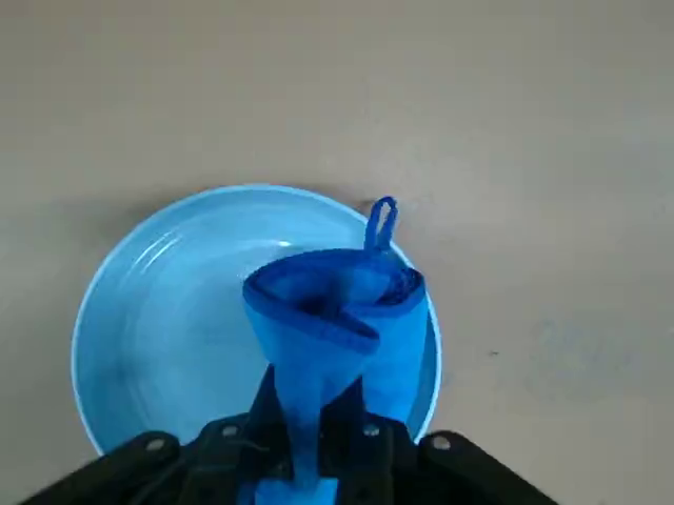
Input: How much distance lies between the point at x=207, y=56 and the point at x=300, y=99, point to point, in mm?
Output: 56
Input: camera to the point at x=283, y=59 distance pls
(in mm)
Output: 227
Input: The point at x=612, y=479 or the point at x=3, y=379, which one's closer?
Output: point at x=3, y=379
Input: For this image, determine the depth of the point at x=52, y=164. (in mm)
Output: 224
